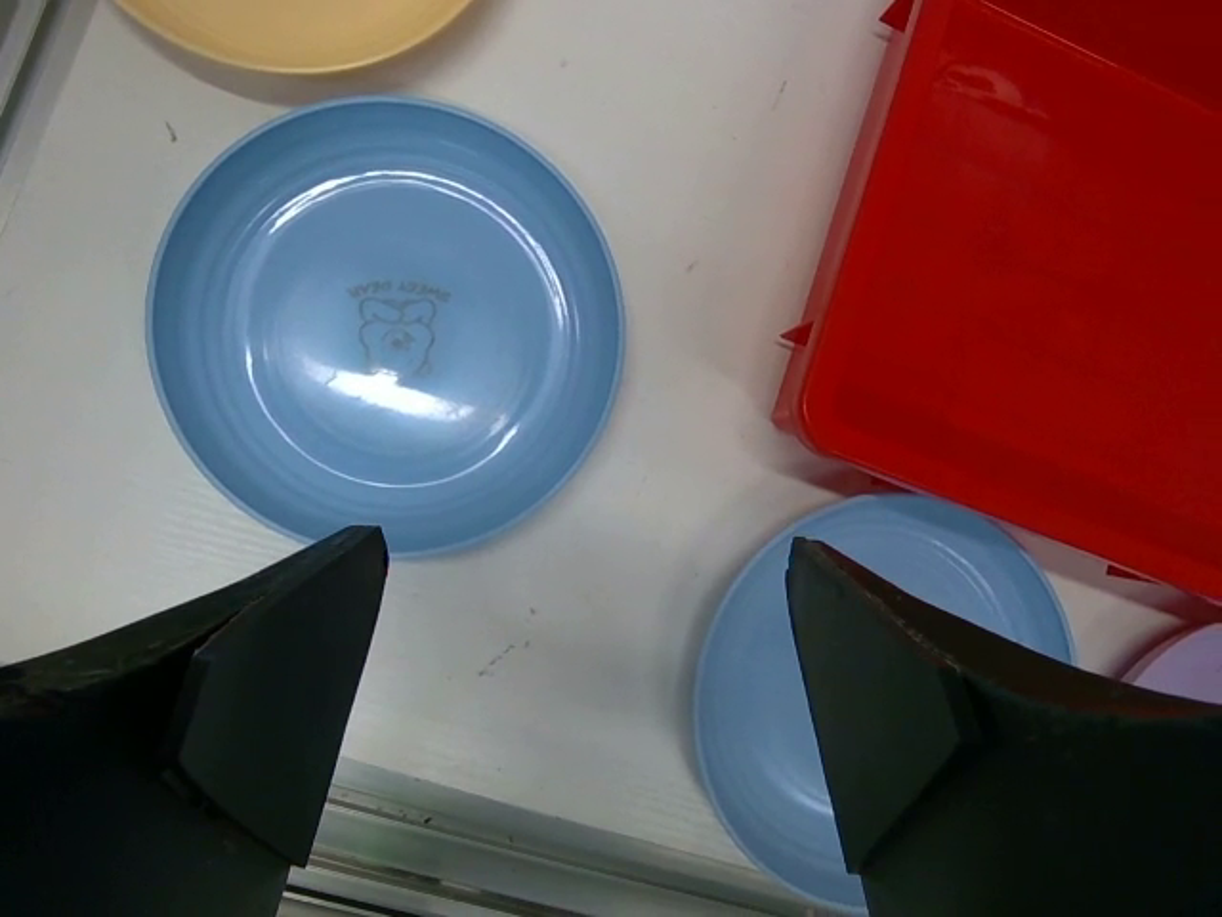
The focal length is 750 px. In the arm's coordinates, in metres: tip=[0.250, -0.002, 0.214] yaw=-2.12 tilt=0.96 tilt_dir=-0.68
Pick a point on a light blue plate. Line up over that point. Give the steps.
Light blue plate: pixel (388, 310)
Spot straight below the gripper: (520, 528)
Offset right in the picture: about -0.061 m
Offset up in the picture: about 0.098 m
Picture right, in the arm's axes = (cos(yaw), sin(yaw)) = (cos(-2.12), sin(-2.12)) = (-0.522, -0.853)
Picture up, in the arm's axes = (-sin(yaw), cos(yaw)) = (0.853, -0.522)
Move = offset right * picture right + offset up * picture up = -0.061 * (-0.522, -0.853) + 0.098 * (0.853, -0.522) = (0.115, 0.001) m
Target = tip + move = (0.250, -0.002) + (0.115, 0.001) = (0.365, -0.001) m
Length of the move = sqrt(0.115^2 + 0.001^2) = 0.115 m
Lined up already (within 0.02 m)? 0.115 >= 0.02, so no
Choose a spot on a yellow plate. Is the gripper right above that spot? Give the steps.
Yellow plate: pixel (277, 37)
Spot straight below the gripper: (520, 528)
Offset right in the picture: about -0.111 m
Offset up in the picture: about 0.216 m
Picture right, in the arm's axes = (cos(yaw), sin(yaw)) = (cos(-2.12), sin(-2.12)) = (-0.522, -0.853)
Picture up, in the arm's axes = (-sin(yaw), cos(yaw)) = (0.853, -0.522)
Move = offset right * picture right + offset up * picture up = -0.111 * (-0.522, -0.853) + 0.216 * (0.853, -0.522) = (0.242, -0.018) m
Target = tip + move = (0.250, -0.002) + (0.242, -0.018) = (0.492, -0.020) m
Length of the move = sqrt(0.242^2 + (-0.018)^2) = 0.243 m
Lined up (within 0.02 m)? 0.243 >= 0.02, so no
